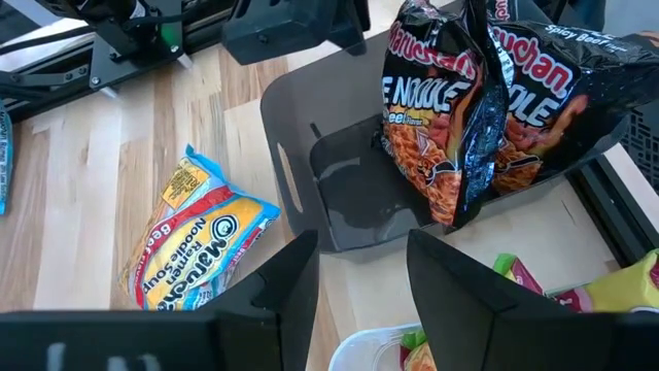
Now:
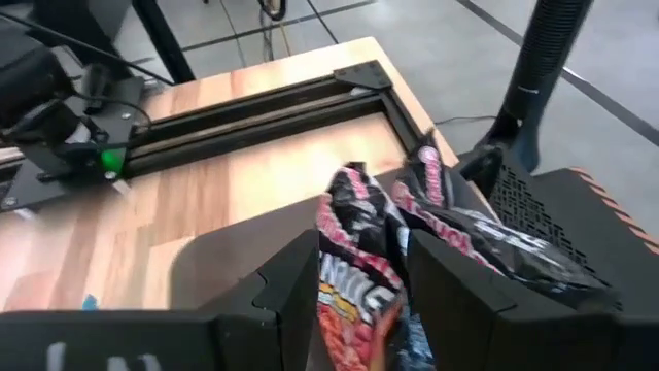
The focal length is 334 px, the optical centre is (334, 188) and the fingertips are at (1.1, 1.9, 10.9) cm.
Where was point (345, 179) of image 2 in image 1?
[414, 10]
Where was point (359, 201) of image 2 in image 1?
[432, 17]
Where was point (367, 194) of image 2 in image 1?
[437, 13]
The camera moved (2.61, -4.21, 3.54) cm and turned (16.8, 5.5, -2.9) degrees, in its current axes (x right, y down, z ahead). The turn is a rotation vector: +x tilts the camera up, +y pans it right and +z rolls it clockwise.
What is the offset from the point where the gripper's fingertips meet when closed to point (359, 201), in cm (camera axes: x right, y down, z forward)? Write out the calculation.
In image 1: (432, 17)
Lens distortion: small
With the camera's turn undone = (432, 17) rotated by (-16.8, -5.5, 2.9) degrees = (396, 133)
Parallax in y = 133 - 201 = -68 px
Pixels from centre = 133 - 188 = -55 px
Depth = (focal length · move down - pixels from centre · move ahead) / parallax = (334 · (-4.21) - (-55) · 3.54) / (-68) = (-1406.14 - (-194.7)) / (-68) = -1211.44 / (-68) = 17.8 cm
Right of the camera = (x - centre x) · depth / focal length = (359 - 334) · 17.8 / 334 = 1.3 cm
Down from the camera = (y - centre y) · depth / focal length = (201 - 188) · 17.8 / 334 = 0.7 cm
From the fingertips = (right, down, depth) - fingertips = (1.3, 0.7, 17.8) - (1.1, 1.9, 10.9) = (0.2, -1.2, 6.9) cm
If I closed now, would that point be between the fingertips? no
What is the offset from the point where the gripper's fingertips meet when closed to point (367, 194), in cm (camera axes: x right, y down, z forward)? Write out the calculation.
In image 1: (437, 13)
Lens distortion: small
With the camera's turn undone = (437, 13) rotated by (-16.8, -5.5, 2.9) degrees = (400, 130)
Parallax in y = 130 - 194 = -64 px
Pixels from centre = 130 - 188 = -58 px
Depth = (focal length · move down - pixels from centre · move ahead) / parallax = (334 · (-4.21) - (-58) · 3.54) / (-64) = (-1406.14 - (-205.32)) / (-64) = -1200.82 / (-64) = 18.8 cm
Right of the camera = (x - centre x) · depth / focal length = (367 - 334) · 18.8 / 334 = 1.9 cm
Down from the camera = (y - centre y) · depth / focal length = (194 - 188) · 18.8 / 334 = 0.3 cm
From the fingertips = (right, down, depth) - fingertips = (1.9, 0.3, 18.8) - (1.1, 1.9, 10.9) = (0.8, -1.6, 7.9) cm
If I closed now, would that point be between the fingertips? no
